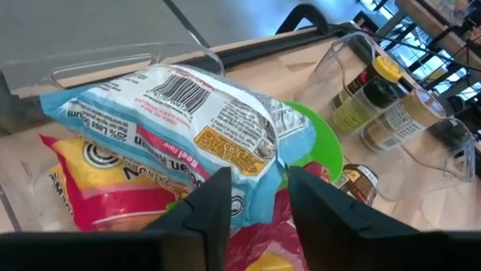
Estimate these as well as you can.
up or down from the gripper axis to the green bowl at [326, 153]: Down.
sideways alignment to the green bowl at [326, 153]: 10.3 centimetres right.
